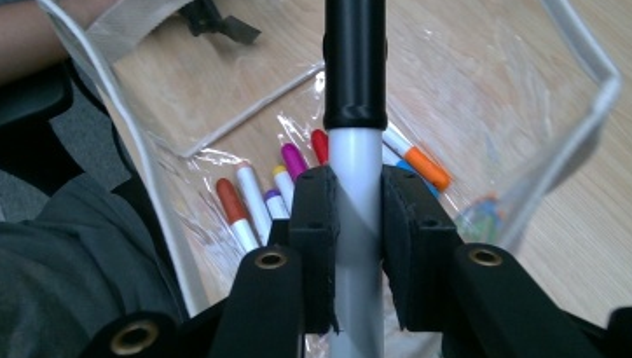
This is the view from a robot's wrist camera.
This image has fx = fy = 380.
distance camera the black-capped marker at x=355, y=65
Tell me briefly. 10 centimeters.
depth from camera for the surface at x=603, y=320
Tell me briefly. 29 centimeters, roughly.
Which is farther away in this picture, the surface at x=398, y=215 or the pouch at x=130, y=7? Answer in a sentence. I think the pouch at x=130, y=7.
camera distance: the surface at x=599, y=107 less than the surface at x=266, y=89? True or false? True
